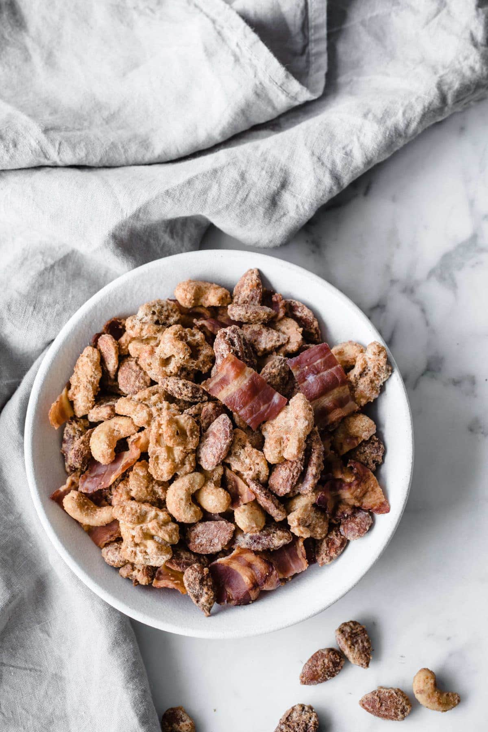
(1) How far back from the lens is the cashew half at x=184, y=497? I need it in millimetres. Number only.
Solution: 433
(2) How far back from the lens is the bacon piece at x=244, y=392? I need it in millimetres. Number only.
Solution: 435
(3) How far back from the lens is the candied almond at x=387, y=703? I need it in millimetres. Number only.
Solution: 506
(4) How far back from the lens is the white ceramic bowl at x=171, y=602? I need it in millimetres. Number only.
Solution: 465
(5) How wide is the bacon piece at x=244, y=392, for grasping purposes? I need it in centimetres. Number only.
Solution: 2.0
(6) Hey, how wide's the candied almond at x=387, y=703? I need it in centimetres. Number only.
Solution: 1.6
